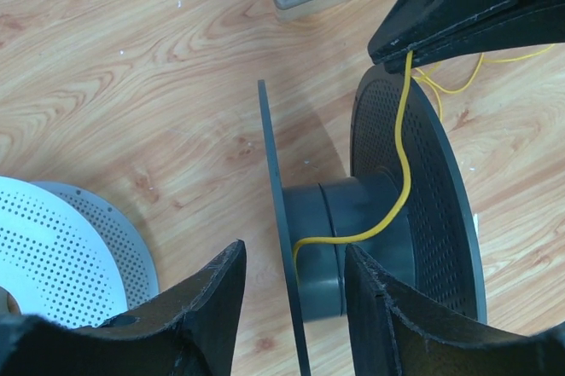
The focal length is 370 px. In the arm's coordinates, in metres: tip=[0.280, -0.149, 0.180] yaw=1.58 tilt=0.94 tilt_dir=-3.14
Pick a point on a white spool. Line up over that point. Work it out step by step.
White spool: pixel (13, 240)
Going straight down, the gripper lands at: (294, 247)
Offset right in the image ≈ -0.190 m
Offset up in the image ≈ -0.001 m
Image right, in the arm's axes = (cos(yaw), sin(yaw)) = (cos(1.58), sin(1.58)) = (-0.009, 1.000)
Image up, in the arm's axes = (-sin(yaw), cos(yaw)) = (-1.000, -0.009)
Move = offset right × image right + offset up × image up = -0.190 × (-0.009, 1.000) + (-0.001) × (-1.000, -0.009) = (0.003, -0.190) m
Target = tip + move = (0.280, -0.149) + (0.003, -0.190) = (0.283, -0.339) m
Distance to move = √(0.003² + (-0.190)²) = 0.190 m
Lined up already (within 0.02 m)? 0.190 ≥ 0.02, so no
